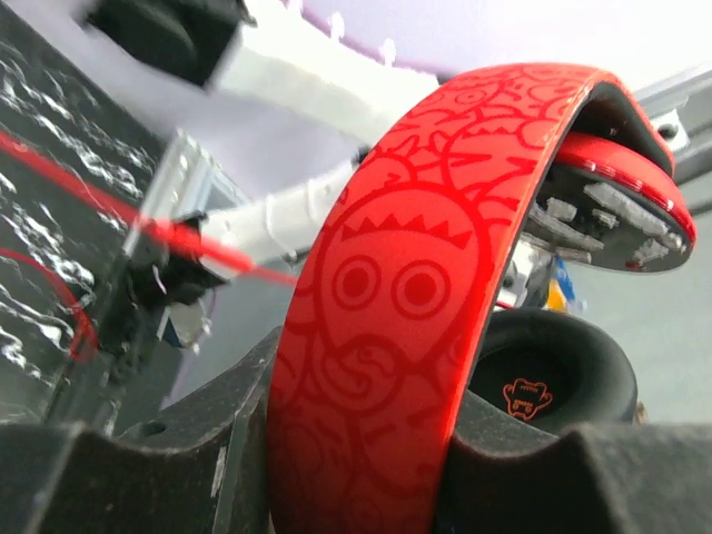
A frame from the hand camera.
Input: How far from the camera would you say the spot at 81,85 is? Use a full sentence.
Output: In this image, the depth of the spot at 81,85 is roughly 637 mm.
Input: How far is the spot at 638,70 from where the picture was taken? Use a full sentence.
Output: Seen from the camera, the spot at 638,70 lies at a depth of 704 mm.
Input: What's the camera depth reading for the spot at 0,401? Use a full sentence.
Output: The camera sees the spot at 0,401 at a depth of 434 mm.
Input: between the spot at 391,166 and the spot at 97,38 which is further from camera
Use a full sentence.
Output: In terms of distance to the camera, between the spot at 391,166 and the spot at 97,38 the larger belongs to the spot at 97,38.
